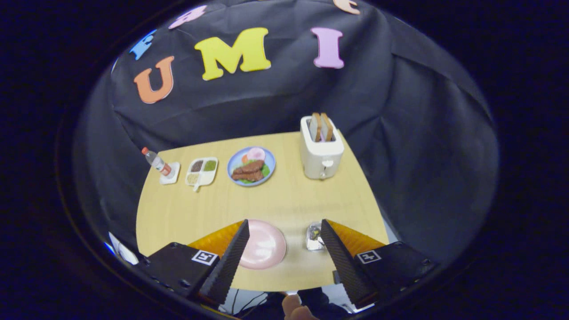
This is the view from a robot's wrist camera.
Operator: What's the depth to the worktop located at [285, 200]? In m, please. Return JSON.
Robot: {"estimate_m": 0.478}
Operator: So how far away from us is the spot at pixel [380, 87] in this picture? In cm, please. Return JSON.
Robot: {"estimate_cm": 57.0}
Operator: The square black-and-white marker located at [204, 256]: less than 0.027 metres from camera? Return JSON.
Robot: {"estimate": false}
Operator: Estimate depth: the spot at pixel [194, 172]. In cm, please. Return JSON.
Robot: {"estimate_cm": 52.7}
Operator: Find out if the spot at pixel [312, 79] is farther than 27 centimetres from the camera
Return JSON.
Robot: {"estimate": true}
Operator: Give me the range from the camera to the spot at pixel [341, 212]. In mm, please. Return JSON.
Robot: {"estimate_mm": 436}
